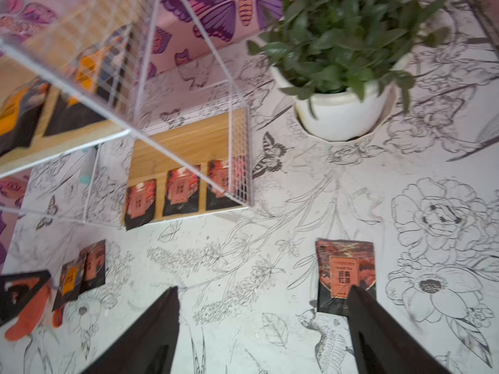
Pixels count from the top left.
Prompt: Would the white pot near [348, 117] have to move left to line up with the gripper? Return a boolean.
Response: true

Prompt: Which lateral direction decreases the gripper's distance from the potted plant near [343, 37]?
Response: right

Prompt: What depth direction, closer to the camera or farther from it, takes the potted plant near [343, 37] to the white pot near [348, 117]?
Response: farther

Prompt: Avoiding the potted plant near [343, 37]: gripper up or down in frame?
Response: down

Prompt: Which way, up or down in the image, would the white pot near [348, 117] have to slide to end up at the potted plant near [343, 37]?
Response: up

